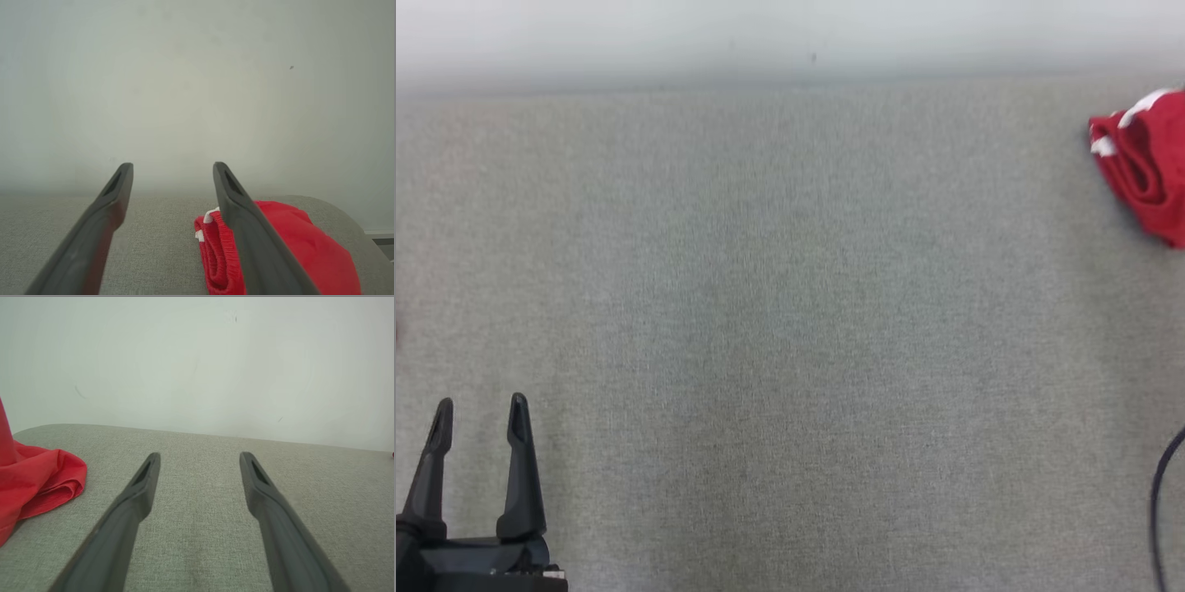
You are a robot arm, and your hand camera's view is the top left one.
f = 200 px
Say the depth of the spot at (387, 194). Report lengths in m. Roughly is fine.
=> 0.59 m.
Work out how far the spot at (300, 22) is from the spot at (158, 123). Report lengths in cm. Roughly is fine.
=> 30 cm.
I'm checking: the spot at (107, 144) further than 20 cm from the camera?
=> Yes.
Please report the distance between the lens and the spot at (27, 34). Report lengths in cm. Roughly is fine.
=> 29 cm.
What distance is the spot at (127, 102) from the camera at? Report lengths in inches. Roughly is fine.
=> 15 in.
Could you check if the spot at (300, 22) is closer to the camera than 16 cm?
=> No.
